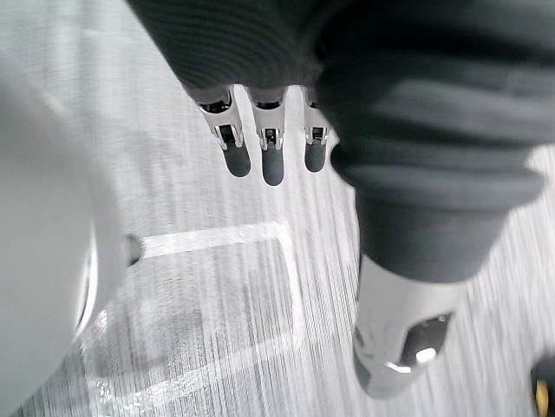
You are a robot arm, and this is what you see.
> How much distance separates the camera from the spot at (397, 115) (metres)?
0.047 m
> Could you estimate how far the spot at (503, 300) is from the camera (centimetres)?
119.7 cm
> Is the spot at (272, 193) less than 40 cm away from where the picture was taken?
no
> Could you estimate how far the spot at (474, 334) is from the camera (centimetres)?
102.9 cm
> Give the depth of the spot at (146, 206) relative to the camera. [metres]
0.492 m
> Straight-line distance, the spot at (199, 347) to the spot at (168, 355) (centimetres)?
5.5 cm
